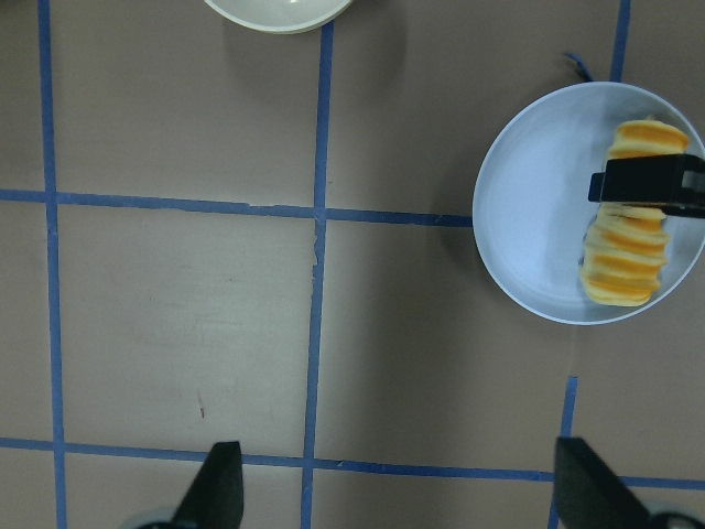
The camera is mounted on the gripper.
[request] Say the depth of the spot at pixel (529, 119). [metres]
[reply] It's roughly 0.413 metres from the lens.
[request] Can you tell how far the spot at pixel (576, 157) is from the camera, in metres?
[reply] Close to 0.437 metres.
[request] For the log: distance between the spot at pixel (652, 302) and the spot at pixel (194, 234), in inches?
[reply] ~15.8 inches
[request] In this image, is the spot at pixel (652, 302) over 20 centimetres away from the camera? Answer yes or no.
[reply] Yes.
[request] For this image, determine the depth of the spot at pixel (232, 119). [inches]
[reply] I'd say 17.2 inches.
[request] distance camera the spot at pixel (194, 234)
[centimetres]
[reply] Looks like 45.4 centimetres.
